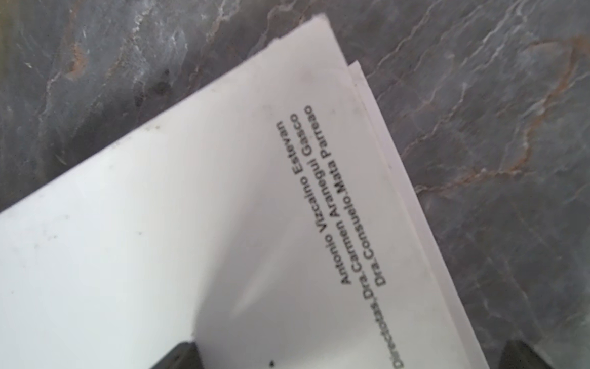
<question>Distance of the spot at (300,132) from the lens, in millimetres? Reply in plain English.</question>
<answer>Its depth is about 80 mm.</answer>
<question>Distance of the spot at (443,254) from the lens, in millimetres? Reply in plain English.</question>
<answer>Its depth is about 113 mm.</answer>
<question>Distance of the spot at (151,31) from the lens, in millimetres? Reply in plain English.</question>
<answer>Its depth is about 171 mm.</answer>
<question>Distance of the spot at (492,255) from the lens, in millimetres? Reply in plain English.</question>
<answer>Its depth is about 104 mm.</answer>
